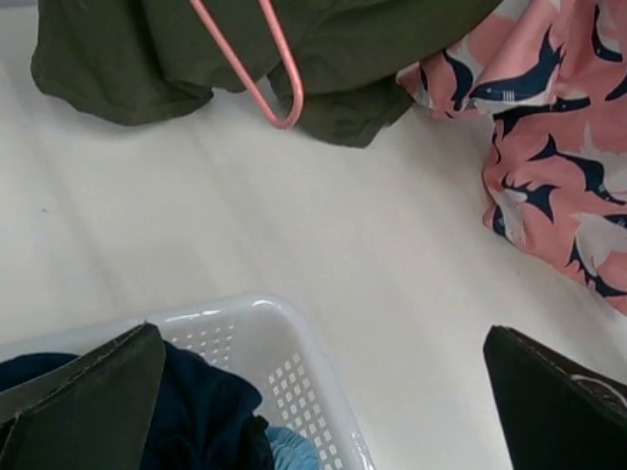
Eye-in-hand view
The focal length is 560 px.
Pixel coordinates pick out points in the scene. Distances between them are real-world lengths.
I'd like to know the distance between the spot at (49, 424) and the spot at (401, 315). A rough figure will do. 51 cm.
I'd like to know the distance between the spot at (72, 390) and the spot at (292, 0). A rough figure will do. 44 cm.
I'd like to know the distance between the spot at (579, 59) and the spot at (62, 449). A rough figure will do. 61 cm.
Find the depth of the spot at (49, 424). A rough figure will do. 9 cm.
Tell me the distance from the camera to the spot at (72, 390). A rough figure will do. 10 cm.
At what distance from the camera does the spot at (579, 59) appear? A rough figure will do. 57 cm.
